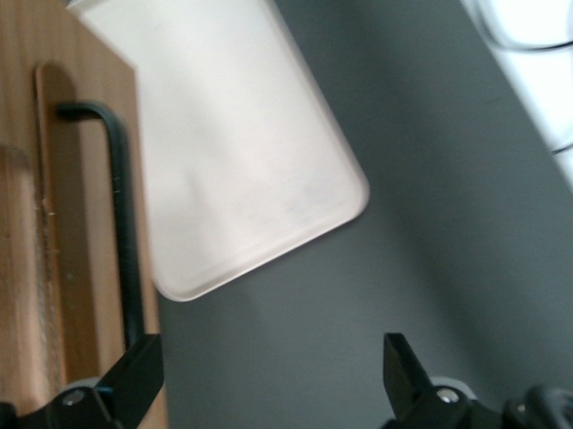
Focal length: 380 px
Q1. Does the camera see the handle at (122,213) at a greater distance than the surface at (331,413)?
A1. no

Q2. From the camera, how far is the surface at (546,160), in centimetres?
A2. 43.6 cm

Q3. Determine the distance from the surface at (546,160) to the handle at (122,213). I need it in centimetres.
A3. 46.2 cm

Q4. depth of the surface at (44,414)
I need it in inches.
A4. 3.9 in

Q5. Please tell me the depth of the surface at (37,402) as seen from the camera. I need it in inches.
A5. 6.6 in

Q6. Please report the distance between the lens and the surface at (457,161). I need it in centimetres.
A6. 44.2 cm

